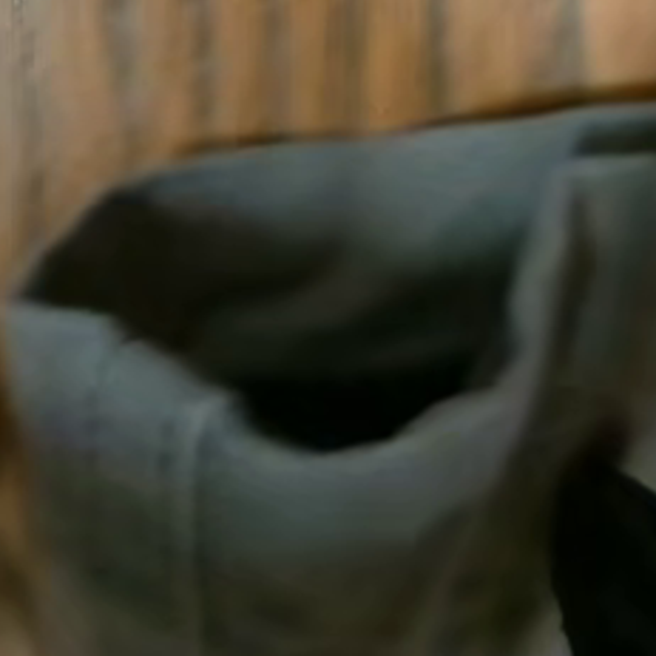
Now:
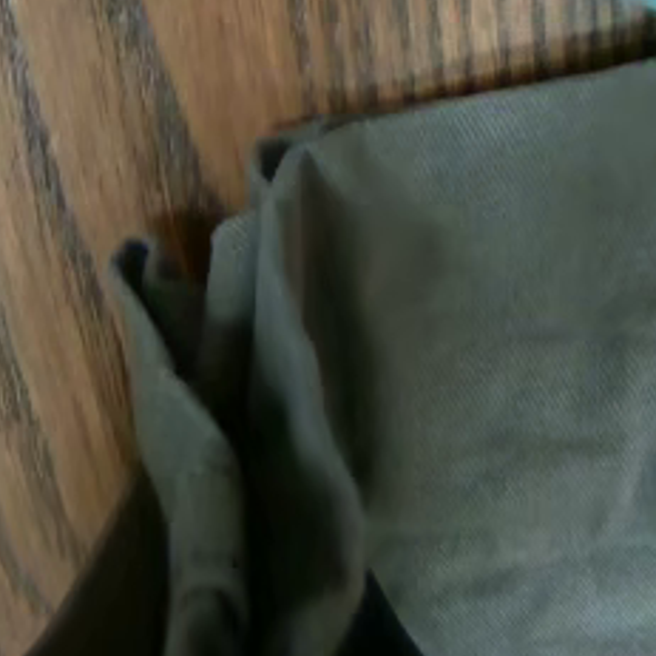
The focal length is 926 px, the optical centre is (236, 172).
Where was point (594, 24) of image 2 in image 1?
out of view
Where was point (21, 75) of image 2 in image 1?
out of view
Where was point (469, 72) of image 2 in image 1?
out of view
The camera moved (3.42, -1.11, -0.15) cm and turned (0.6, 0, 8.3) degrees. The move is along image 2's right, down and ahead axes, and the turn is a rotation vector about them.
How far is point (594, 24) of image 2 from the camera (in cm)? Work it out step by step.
In image 1: out of view, so can't triangulate
Estimated depth ≈ 8.2 cm
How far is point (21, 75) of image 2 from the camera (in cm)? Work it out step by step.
In image 1: out of view, so can't triangulate
Estimated depth ≈ 8.3 cm
